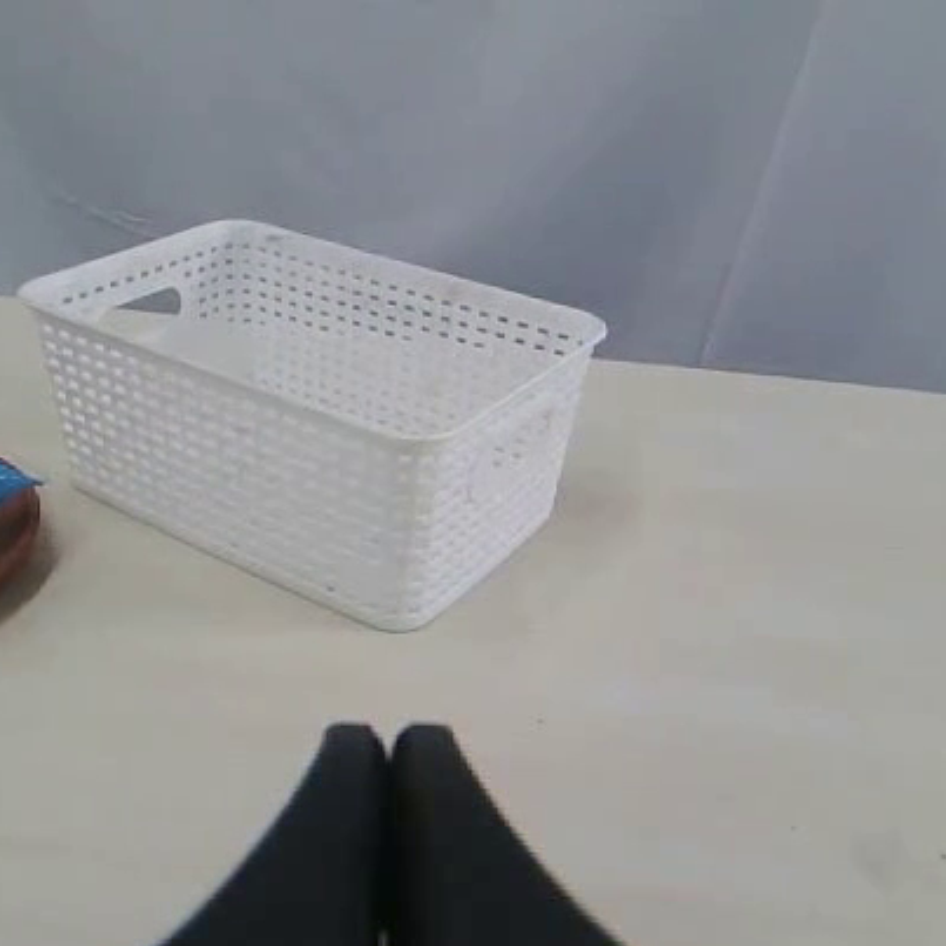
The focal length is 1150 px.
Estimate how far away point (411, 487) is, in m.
0.409
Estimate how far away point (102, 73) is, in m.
1.002
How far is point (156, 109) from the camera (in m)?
1.012
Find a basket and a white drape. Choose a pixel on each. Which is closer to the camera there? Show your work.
Basket: at (346, 421), depth ≈ 40.0 cm
White drape: at (841, 188), depth ≈ 94.1 cm
Comparison: 40.0 < 94.1
Answer: basket
